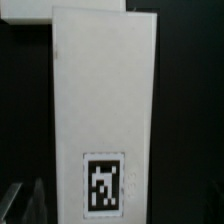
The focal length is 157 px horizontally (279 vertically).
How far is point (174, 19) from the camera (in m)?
0.285
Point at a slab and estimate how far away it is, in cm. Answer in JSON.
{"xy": [105, 100], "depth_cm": 9.0}
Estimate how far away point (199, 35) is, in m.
0.297
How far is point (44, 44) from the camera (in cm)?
24.4
